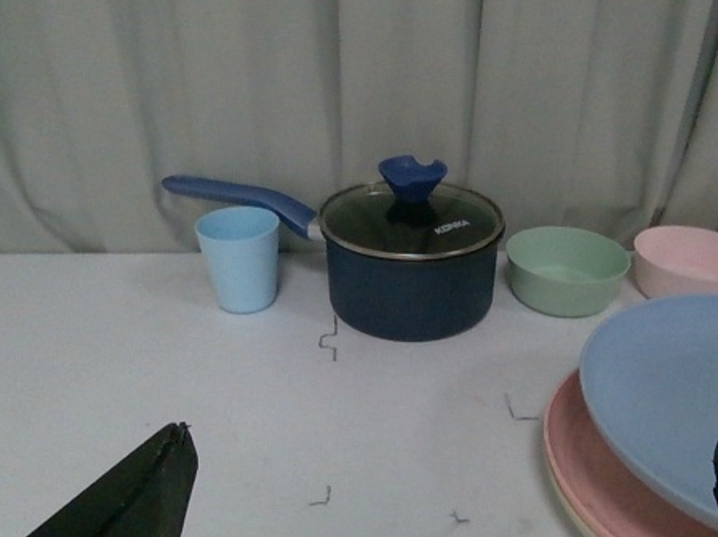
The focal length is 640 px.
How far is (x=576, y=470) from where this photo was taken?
1.310ft

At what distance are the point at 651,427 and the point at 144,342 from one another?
41.9 cm

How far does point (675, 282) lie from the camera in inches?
23.56

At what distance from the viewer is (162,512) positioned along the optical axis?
8.8cm

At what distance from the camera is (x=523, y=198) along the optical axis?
651 mm

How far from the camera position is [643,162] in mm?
636

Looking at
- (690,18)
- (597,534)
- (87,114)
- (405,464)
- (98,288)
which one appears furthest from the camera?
(98,288)

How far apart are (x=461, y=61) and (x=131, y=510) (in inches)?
21.94

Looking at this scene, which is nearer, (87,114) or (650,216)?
(87,114)

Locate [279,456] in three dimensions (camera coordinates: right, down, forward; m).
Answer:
(-0.056, 0.133, 0.447)

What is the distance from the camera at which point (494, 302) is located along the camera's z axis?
0.626 meters

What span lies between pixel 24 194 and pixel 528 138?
51.2cm

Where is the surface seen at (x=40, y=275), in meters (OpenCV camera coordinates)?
(-0.333, 0.008, 0.679)

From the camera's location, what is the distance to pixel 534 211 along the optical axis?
65.9 cm

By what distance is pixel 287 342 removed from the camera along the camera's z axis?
1.871 feet

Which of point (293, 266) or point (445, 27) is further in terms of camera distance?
point (293, 266)

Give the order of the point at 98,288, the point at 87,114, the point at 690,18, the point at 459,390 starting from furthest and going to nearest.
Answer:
the point at 98,288
the point at 87,114
the point at 690,18
the point at 459,390

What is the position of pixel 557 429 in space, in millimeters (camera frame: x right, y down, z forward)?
(133, 108, 420)

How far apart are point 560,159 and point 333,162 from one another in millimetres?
223

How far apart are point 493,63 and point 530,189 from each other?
0.138 m

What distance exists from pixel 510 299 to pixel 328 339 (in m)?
0.191

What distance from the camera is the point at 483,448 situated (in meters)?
0.448

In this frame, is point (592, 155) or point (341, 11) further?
point (592, 155)
